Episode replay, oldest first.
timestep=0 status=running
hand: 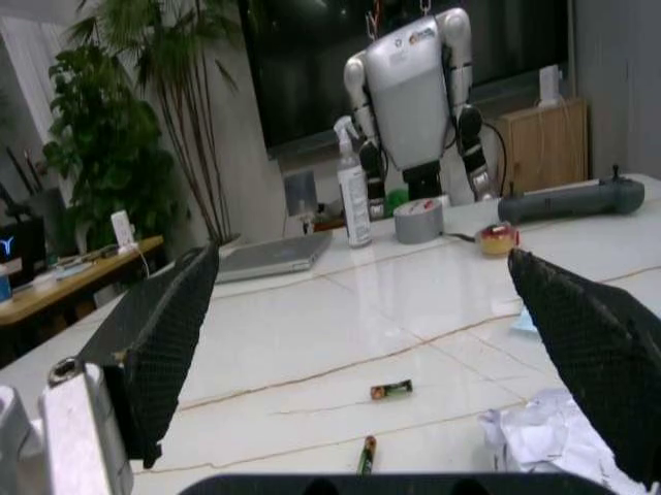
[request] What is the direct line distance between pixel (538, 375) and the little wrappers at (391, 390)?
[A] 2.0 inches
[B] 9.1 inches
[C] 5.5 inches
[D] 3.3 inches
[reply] [C] 5.5 inches
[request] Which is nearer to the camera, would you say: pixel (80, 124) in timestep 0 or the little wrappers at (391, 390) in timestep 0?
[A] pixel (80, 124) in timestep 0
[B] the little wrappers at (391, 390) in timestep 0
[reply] [B] the little wrappers at (391, 390) in timestep 0
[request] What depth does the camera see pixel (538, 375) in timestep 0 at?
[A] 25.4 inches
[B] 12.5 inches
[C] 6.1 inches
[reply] [B] 12.5 inches
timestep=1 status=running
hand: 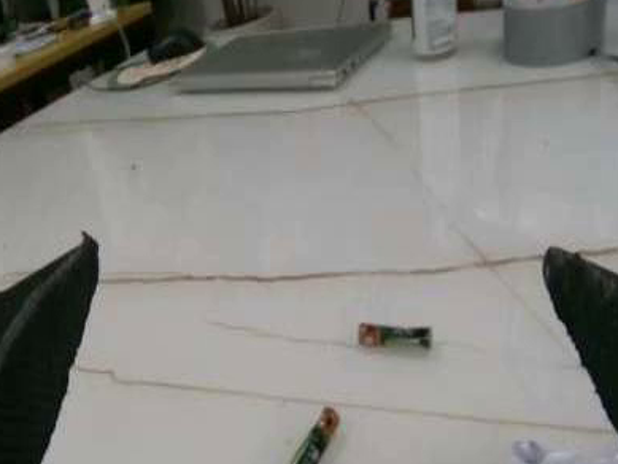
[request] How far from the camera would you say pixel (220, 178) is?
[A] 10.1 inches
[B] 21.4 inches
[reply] [B] 21.4 inches
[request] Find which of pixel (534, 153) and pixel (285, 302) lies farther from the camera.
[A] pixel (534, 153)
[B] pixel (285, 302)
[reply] [A] pixel (534, 153)
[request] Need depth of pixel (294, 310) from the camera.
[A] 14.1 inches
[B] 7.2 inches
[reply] [A] 14.1 inches
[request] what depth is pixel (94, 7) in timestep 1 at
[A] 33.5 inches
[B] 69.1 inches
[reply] [B] 69.1 inches
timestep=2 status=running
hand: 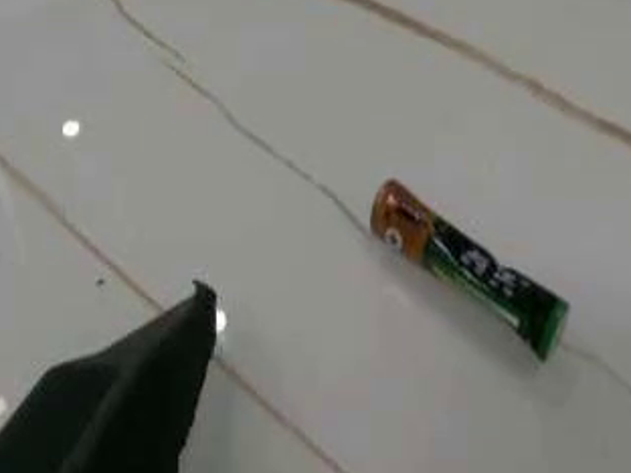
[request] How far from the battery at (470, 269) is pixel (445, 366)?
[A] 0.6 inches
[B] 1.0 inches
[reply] [A] 0.6 inches
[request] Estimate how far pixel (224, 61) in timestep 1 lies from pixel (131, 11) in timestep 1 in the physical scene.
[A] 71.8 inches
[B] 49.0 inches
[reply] [B] 49.0 inches
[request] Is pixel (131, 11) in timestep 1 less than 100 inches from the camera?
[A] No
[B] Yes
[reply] [B] Yes
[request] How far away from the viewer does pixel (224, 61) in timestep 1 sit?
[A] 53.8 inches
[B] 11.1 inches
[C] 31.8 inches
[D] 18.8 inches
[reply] [C] 31.8 inches
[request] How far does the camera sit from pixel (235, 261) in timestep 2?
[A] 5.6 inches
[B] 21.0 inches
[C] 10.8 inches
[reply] [A] 5.6 inches
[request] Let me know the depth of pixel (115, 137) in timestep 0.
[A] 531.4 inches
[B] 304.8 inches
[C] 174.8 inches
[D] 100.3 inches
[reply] [D] 100.3 inches
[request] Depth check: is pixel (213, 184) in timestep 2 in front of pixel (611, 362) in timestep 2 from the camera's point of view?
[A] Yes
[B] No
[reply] [B] No
